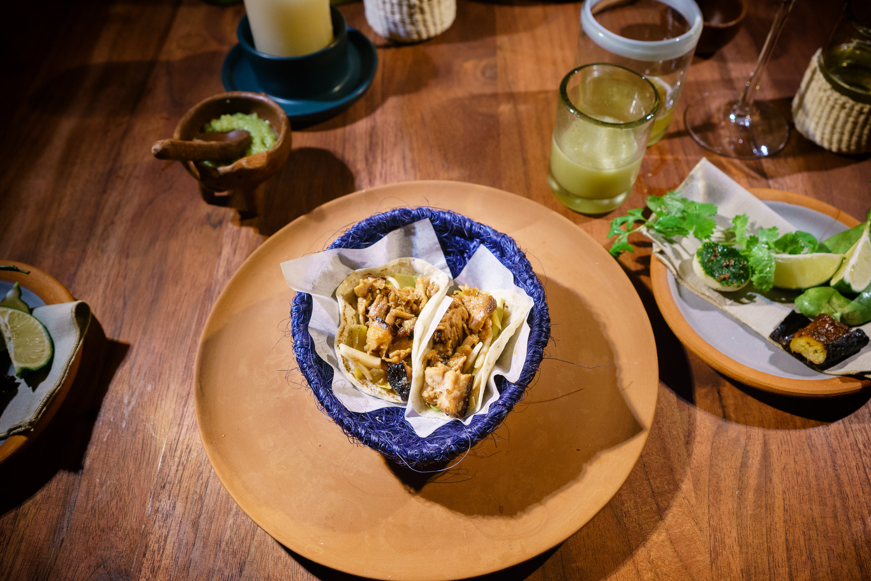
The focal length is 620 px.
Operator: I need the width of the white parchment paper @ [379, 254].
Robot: about 14.7 cm
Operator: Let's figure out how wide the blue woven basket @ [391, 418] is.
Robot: about 13.6 cm
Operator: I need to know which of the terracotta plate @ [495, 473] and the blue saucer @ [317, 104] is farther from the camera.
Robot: the blue saucer
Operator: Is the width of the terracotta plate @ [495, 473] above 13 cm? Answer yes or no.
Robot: yes
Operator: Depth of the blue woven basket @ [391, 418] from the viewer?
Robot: about 35.6 cm
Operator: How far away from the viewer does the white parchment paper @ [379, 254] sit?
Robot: about 39.0 cm
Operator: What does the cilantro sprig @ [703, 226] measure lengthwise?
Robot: about 13.6 cm
